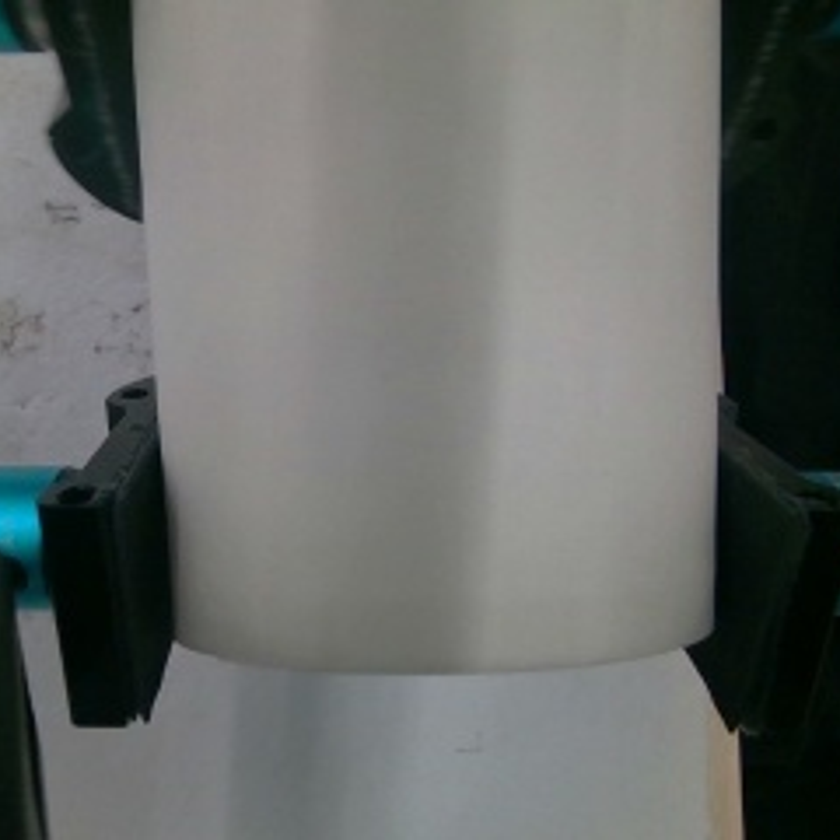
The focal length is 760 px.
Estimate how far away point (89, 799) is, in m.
0.17
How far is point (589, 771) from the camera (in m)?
0.18
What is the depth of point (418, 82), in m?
0.07
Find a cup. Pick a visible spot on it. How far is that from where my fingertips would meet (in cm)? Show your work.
Where the fingertips would meet: pixel (407, 470), depth ≈ 11.4 cm
Cup: pixel (435, 330), depth ≈ 6.7 cm
Forward = object depth - fingertip depth = 6.7 - 11.4 = -4.7 cm
Right of the fingertips ≈ -0.1 cm
Down from the fingertips ≈ -1.5 cm
Total distance = √(forward² + right² + down²) = √((-4.7)² + (-0.1)² + (-1.5)²) = 4.9 cm
